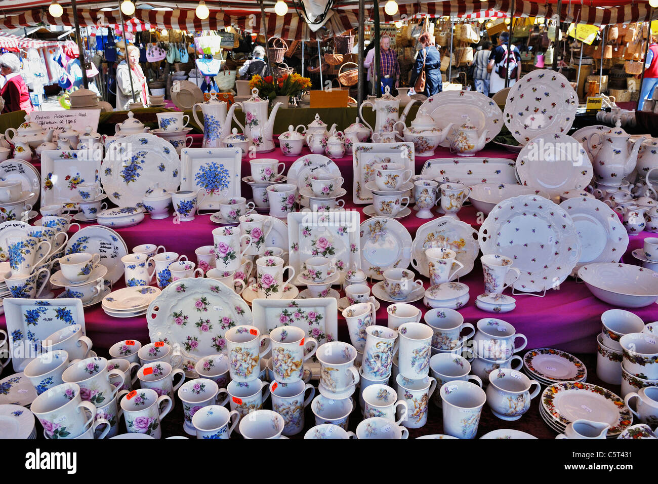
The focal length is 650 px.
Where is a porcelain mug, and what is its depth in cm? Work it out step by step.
Pixel: (63, 411)
Endpoints: (32, 403), (92, 420)
Size in the image = sqrt((92 - 32)^2 + (420 - 403)^2) = 62 px
True size ≈ 12.9 cm
Depth = focal length * true size / size in the image = 650 * 12.9 / 62 = 135.2 cm
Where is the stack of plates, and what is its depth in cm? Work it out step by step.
Pixel: (583, 407)
Endpoints: (539, 400), (632, 416)
Size in the image = sqrt((632 - 539)^2 + (416 - 400)^2) = 94 px
True size ≈ 21.3 cm
Depth = focal length * true size / size in the image = 650 * 21.3 / 94 = 147.3 cm
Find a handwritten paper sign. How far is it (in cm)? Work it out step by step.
Pixel: (67, 118)
Endpoints: (32, 118), (98, 118)
Size in the image = 98 - 32 = 66 px
True size ≈ 24.0 cm
Depth = focal length * true size / size in the image = 650 * 24.0 / 66 = 236.4 cm
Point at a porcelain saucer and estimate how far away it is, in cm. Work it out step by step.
Pixel: (254, 292)
Endpoints: (240, 294), (298, 291)
Size in the image = sqrt((298 - 240)^2 + (294 - 291)^2) = 58 px
True size ≈ 15.3 cm
Depth = focal length * true size / size in the image = 650 * 15.3 / 58 = 171.5 cm
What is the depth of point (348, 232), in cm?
181.3
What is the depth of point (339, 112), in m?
2.828
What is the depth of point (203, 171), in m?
2.083
